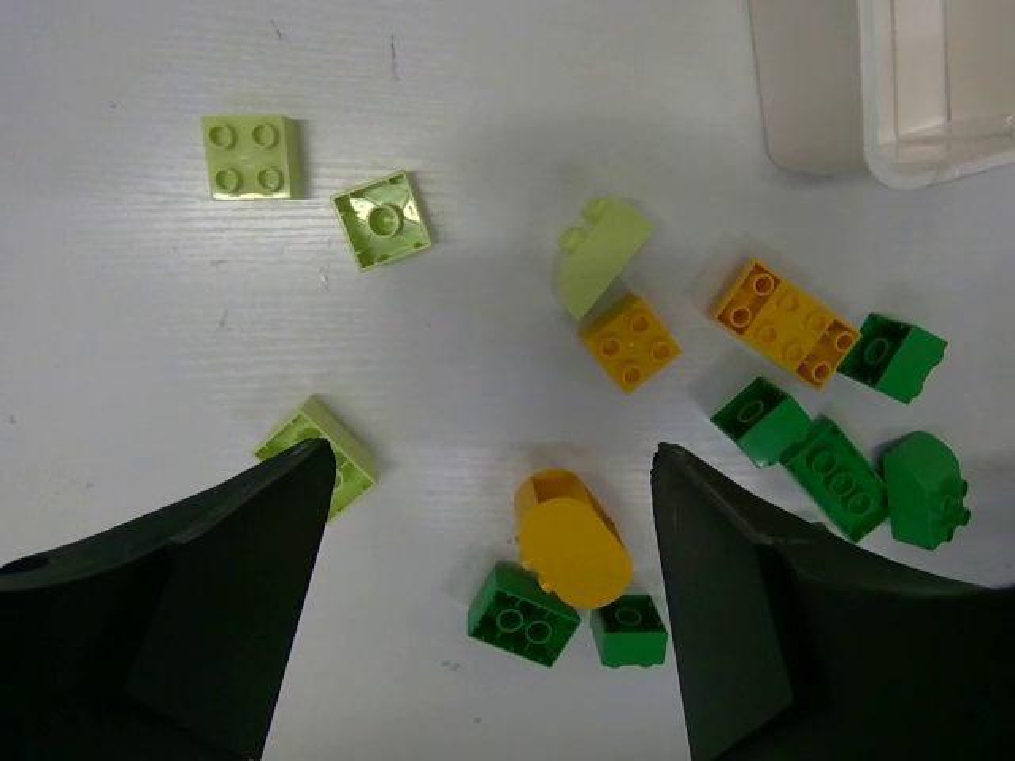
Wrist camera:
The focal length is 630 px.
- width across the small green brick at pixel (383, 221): 32 mm
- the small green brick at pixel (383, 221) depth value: 257 mm
